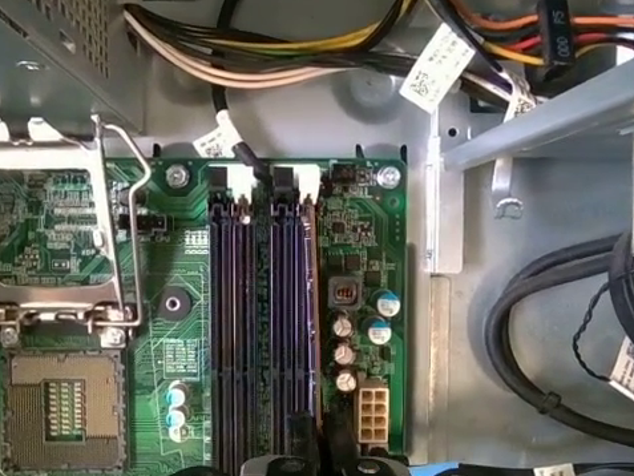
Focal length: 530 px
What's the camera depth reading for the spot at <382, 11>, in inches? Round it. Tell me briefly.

The estimated depth of the spot at <382, 11> from the camera is 8 in.

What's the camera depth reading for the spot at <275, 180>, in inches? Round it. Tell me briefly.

The estimated depth of the spot at <275, 180> from the camera is 6 in.

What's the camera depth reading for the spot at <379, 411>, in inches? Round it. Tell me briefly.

The estimated depth of the spot at <379, 411> from the camera is 7 in.

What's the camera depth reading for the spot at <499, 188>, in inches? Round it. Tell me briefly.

The estimated depth of the spot at <499, 188> from the camera is 7 in.

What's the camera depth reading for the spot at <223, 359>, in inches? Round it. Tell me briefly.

The estimated depth of the spot at <223, 359> from the camera is 7 in.

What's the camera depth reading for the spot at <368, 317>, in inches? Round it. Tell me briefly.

The estimated depth of the spot at <368, 317> from the camera is 7 in.

